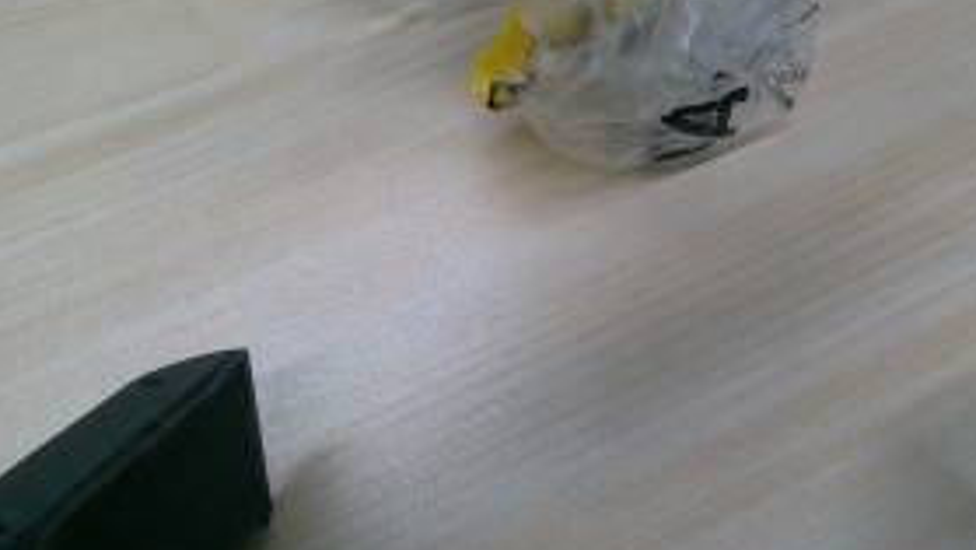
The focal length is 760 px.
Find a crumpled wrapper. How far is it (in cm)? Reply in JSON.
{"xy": [645, 29], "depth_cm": 10.2}
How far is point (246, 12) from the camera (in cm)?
13.7
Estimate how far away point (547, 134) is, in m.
0.115
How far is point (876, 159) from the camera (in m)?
0.121
